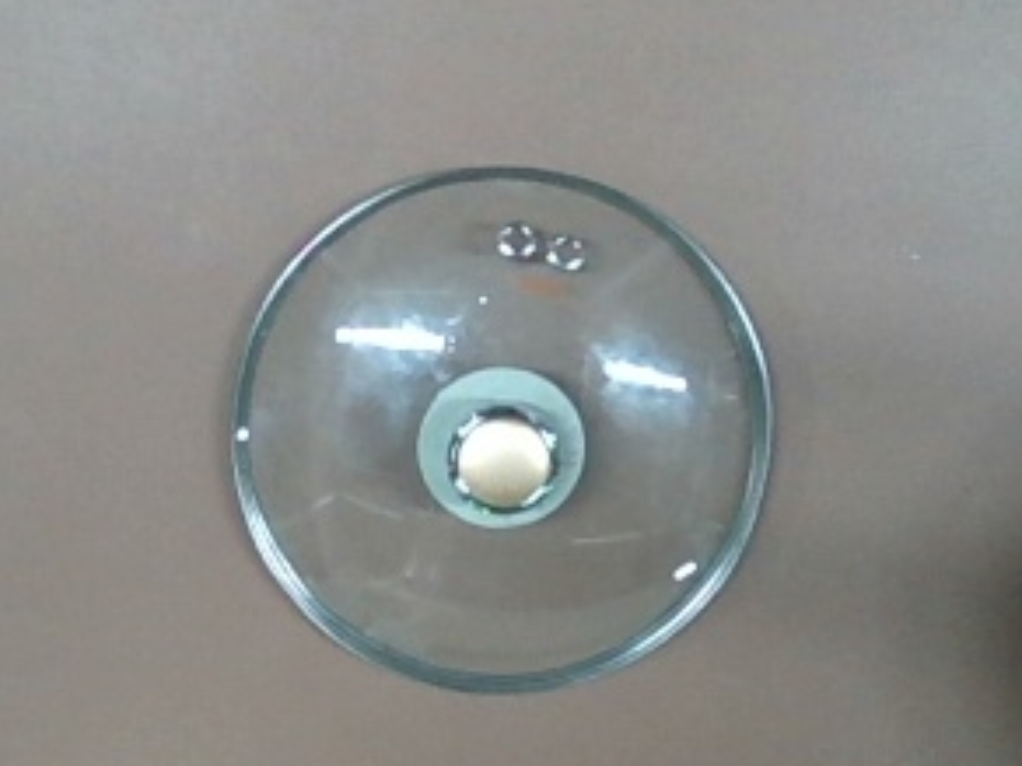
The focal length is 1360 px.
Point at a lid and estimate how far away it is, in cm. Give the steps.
Pixel: (498, 417)
Endpoints: (236, 430), (768, 430)
Apparent size = 768 − 236 = 532 px
Actual size ≈ 23.8 cm
Depth = focal length × actual size / apparent size = 1360 × 23.8 / 532 = 60.8 cm
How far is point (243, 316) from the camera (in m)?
0.613
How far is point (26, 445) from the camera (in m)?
0.628
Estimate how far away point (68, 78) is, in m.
0.600
